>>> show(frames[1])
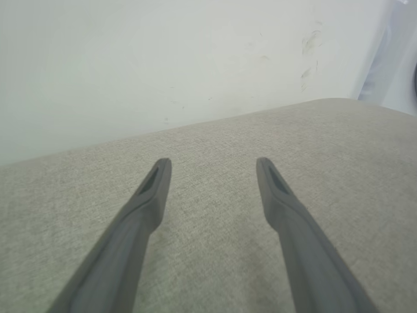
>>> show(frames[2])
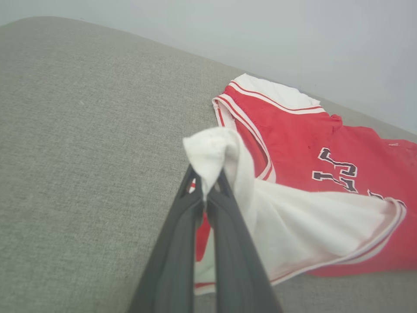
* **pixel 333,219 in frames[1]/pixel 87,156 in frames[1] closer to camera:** pixel 333,219 in frames[1]
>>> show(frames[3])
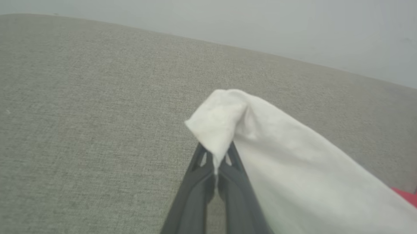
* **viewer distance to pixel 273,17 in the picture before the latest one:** 516 millimetres
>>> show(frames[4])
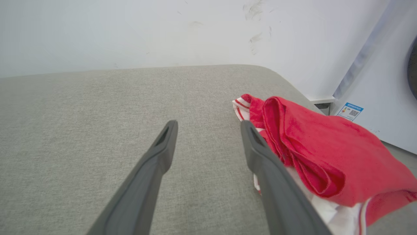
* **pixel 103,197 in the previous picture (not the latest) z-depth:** 143 millimetres
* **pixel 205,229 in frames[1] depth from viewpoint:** 146 millimetres
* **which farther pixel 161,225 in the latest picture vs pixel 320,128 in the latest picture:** pixel 320,128 in the latest picture
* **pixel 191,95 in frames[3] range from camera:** 237 millimetres
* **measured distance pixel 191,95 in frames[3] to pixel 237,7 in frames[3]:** 374 millimetres
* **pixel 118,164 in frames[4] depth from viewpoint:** 173 millimetres
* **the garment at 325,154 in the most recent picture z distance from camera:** 155 millimetres
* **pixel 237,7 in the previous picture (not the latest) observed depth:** 511 millimetres
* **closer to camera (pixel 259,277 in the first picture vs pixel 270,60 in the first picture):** pixel 259,277 in the first picture
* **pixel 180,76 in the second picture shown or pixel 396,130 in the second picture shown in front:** pixel 180,76 in the second picture shown
